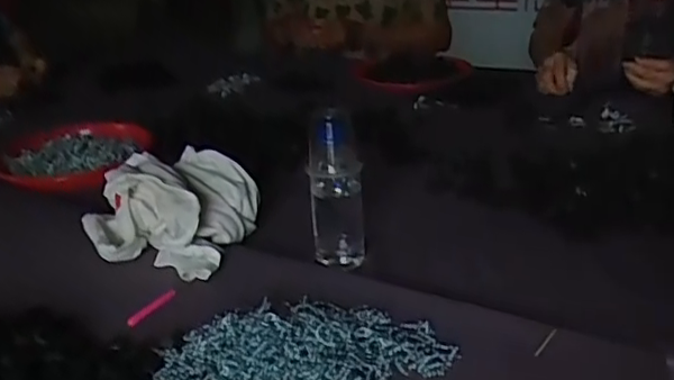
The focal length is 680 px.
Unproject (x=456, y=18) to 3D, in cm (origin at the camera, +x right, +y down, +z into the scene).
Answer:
(48.1, -68.9, 273.6)

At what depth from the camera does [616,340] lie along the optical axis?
63.3 centimetres

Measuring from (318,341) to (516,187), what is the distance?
48.4 cm

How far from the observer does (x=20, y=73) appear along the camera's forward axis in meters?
1.538

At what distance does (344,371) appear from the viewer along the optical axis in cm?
58.9

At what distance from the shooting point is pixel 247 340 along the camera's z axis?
2.029ft

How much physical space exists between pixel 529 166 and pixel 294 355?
581mm

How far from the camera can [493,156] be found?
1.070 metres

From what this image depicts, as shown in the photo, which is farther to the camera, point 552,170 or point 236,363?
point 552,170

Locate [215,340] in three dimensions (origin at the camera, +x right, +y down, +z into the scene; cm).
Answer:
(-11.1, 13.6, 61.8)

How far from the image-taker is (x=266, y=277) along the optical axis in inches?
29.68

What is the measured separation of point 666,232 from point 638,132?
15.04 inches

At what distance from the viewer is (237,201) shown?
843 mm

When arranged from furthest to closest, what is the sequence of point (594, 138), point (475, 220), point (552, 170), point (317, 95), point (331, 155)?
1. point (317, 95)
2. point (594, 138)
3. point (552, 170)
4. point (475, 220)
5. point (331, 155)

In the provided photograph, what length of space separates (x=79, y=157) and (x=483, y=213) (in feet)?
2.240

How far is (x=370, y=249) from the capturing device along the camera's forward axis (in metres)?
0.826

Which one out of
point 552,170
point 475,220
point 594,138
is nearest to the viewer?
point 475,220

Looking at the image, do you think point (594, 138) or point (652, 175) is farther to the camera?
point (594, 138)

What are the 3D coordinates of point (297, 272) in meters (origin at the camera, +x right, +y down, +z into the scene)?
(-0.045, 0.093, 0.762)

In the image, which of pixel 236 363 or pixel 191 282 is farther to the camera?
pixel 191 282

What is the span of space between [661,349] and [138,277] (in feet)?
1.813

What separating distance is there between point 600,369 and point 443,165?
47.4cm

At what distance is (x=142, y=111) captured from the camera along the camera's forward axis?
1417mm
